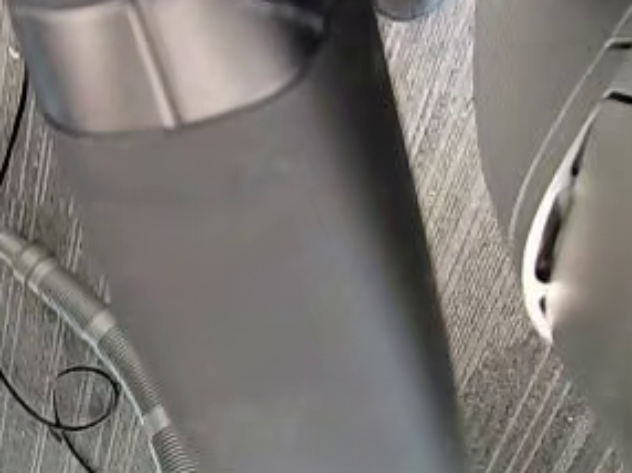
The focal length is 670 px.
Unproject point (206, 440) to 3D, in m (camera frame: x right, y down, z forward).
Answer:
(-0.011, 0.020, 0.068)

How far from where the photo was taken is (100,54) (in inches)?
1.77

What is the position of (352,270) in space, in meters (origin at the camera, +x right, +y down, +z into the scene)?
(0.003, 0.003, 0.056)

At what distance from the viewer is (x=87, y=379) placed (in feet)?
2.55

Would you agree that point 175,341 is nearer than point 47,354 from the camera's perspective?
Yes

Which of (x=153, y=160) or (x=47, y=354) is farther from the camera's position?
(x=47, y=354)

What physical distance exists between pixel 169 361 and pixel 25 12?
34 mm

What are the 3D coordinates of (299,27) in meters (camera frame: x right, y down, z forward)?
(-0.001, -0.015, 0.047)

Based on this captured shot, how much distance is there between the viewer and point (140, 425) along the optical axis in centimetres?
80.2

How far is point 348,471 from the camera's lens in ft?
0.22

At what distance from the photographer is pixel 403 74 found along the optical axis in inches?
24.46

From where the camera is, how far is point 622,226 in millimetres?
93

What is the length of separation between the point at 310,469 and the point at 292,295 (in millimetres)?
20

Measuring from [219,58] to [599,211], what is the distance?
0.221 ft

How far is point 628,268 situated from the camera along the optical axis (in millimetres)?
91

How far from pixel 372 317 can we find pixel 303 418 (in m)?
0.01

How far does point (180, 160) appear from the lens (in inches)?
1.92

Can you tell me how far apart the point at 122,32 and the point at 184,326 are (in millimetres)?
27

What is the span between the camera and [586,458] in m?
0.76

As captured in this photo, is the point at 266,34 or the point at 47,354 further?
the point at 47,354

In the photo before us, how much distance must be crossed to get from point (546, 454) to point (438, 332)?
753 millimetres
